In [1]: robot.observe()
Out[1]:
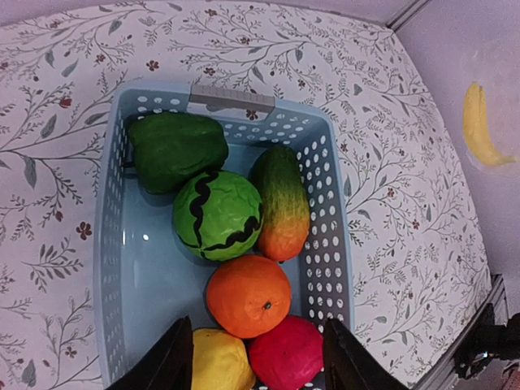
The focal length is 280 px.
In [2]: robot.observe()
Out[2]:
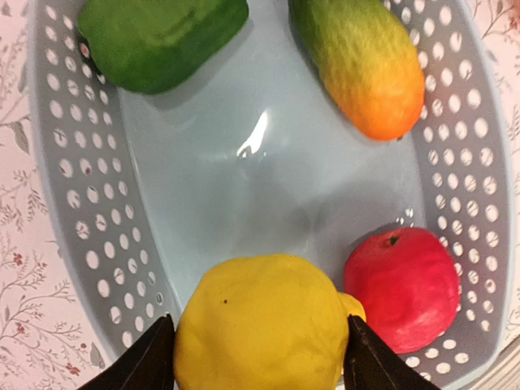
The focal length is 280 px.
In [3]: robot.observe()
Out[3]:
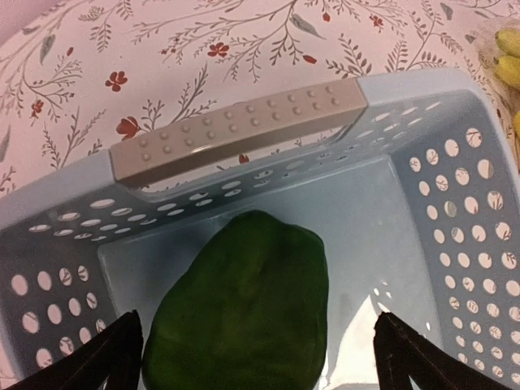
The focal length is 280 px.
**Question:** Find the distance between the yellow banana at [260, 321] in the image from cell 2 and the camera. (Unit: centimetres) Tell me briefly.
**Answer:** I'd estimate 7.0 centimetres.

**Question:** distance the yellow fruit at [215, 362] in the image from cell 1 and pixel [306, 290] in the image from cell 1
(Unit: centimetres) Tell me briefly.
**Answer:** Looks like 13.4 centimetres.

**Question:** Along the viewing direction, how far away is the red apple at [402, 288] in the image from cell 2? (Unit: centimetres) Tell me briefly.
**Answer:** The depth is 12.1 centimetres.

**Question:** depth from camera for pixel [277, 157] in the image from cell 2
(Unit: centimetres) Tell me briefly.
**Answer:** I'd say 17.4 centimetres.

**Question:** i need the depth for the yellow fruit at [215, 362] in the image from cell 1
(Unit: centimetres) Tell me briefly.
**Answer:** The camera is 18.8 centimetres from the yellow fruit at [215, 362] in the image from cell 1.

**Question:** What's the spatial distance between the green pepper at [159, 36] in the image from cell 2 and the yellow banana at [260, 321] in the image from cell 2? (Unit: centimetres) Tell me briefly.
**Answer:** I'd say 12.3 centimetres.

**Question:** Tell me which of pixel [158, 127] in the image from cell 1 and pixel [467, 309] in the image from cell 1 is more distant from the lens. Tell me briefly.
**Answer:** The farther one is pixel [467, 309] in the image from cell 1.

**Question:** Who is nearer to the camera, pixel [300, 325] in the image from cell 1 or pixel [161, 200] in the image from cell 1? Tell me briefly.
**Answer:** It looks like pixel [300, 325] in the image from cell 1 is nearer.

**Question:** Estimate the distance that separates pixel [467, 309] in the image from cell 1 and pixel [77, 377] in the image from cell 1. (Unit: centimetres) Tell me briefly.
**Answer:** Looks like 64.9 centimetres.

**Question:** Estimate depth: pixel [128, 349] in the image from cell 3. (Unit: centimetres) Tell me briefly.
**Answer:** Its depth is about 8.0 centimetres.

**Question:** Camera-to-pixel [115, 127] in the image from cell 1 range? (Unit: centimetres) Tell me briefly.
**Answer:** Looks like 19.6 centimetres.

